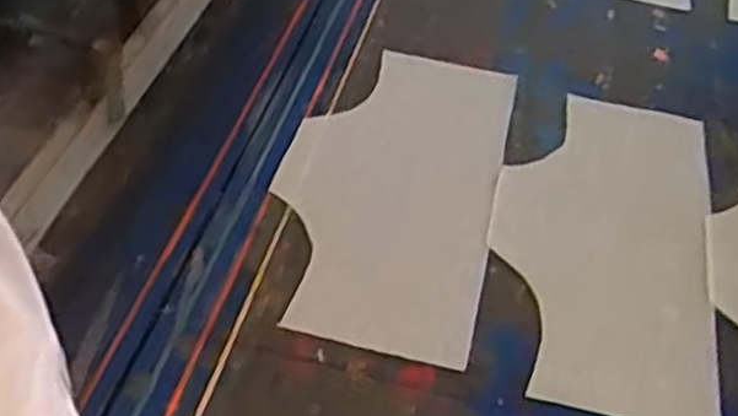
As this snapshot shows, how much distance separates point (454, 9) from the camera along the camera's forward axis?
821 millimetres

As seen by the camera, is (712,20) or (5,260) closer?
(5,260)

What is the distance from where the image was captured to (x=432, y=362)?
526 mm

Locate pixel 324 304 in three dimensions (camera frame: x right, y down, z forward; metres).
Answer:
(-0.027, 0.059, 0.551)

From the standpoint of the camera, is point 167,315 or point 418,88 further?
point 418,88

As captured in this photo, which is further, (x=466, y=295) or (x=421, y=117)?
(x=421, y=117)

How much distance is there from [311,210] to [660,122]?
11.69 inches

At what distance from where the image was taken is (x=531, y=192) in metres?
0.64

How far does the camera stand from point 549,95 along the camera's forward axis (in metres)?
0.73

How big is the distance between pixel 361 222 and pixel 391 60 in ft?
0.64

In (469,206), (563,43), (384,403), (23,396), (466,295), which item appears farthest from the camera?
(563,43)

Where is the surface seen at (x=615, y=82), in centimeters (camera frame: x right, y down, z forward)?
(20.2, -10.2, 73.4)

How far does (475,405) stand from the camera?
507mm

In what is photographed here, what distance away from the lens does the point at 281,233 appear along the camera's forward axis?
59.6cm

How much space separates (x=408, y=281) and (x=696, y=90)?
0.33 meters

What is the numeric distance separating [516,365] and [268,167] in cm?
23.2

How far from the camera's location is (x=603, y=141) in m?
0.69

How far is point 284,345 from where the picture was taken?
528mm

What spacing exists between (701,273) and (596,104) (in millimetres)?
188

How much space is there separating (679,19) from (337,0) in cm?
32.1

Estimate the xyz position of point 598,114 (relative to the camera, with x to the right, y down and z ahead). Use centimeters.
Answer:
(18.3, -7.4, 71.6)

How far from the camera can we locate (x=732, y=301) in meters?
0.57

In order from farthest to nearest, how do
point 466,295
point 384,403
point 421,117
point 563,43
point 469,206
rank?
point 563,43 > point 421,117 > point 469,206 > point 466,295 > point 384,403
